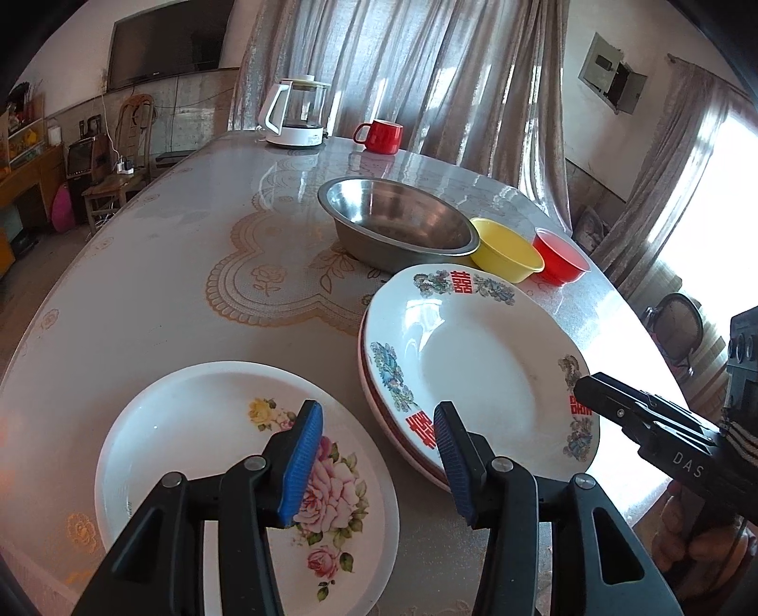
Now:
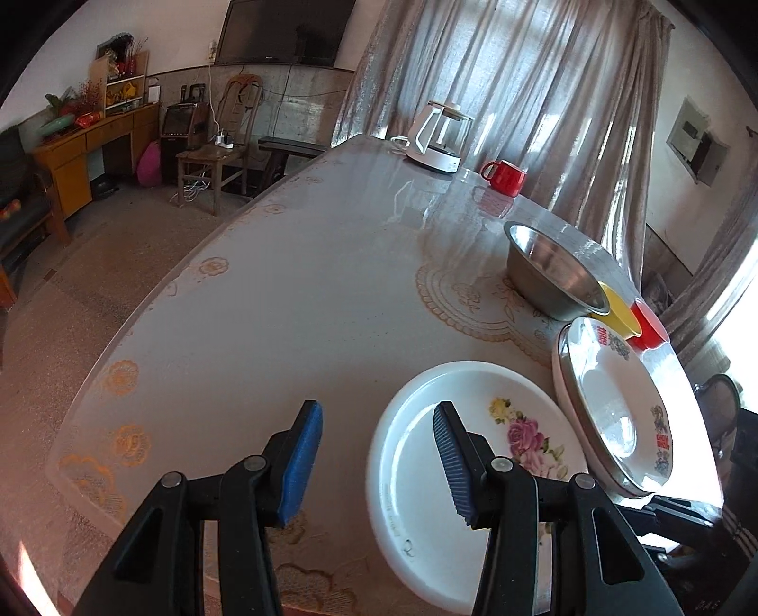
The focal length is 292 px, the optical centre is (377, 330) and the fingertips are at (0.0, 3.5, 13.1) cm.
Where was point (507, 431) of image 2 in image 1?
[268, 440]
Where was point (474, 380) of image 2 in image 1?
[210, 383]
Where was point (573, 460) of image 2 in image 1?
[370, 473]
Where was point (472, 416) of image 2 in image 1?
[218, 427]
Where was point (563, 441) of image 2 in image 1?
[353, 447]
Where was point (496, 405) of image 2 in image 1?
[258, 408]
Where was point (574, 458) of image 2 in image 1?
[371, 471]
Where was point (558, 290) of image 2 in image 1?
[379, 241]
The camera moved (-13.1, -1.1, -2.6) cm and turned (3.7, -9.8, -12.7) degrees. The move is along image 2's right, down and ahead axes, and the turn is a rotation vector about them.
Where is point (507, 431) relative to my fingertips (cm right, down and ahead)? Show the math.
Match in image 1: (268, 440)
Lens distortion: too large to triangulate
Depth by eye ≈ 17.4 cm
Right of the camera ≈ 8.8 cm
Down from the camera ≈ 6.8 cm
Offset = (right, down, depth) − fingertips = (8.8, 6.8, 17.4) − (0.0, 3.5, 13.1) = (8.8, 3.3, 4.3) cm
Between the fingers? no
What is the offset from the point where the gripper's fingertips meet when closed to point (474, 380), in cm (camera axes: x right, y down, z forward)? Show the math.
Match in image 1: (210, 383)
Lens distortion: too large to triangulate
Depth by eye ≈ 17.4 cm
Right of the camera ≈ 6.1 cm
Down from the camera ≈ 3.1 cm
Offset = (right, down, depth) − fingertips = (6.1, 3.1, 17.4) − (0.0, 3.5, 13.1) = (6.1, -0.4, 4.3) cm
Between the fingers? no
